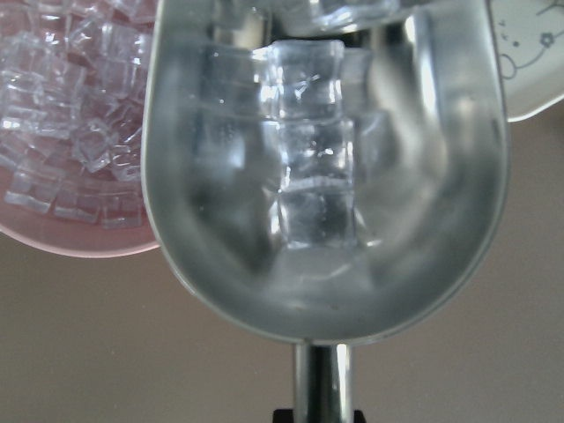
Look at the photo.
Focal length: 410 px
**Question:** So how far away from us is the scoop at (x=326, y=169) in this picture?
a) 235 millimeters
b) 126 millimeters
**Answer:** b)

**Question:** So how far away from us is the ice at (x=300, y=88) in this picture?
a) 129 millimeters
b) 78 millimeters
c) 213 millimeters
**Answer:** a)

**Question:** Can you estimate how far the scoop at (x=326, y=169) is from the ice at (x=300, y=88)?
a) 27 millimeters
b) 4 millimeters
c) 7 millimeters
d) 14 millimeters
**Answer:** a)

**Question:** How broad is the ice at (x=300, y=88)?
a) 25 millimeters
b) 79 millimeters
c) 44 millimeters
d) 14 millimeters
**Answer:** a)

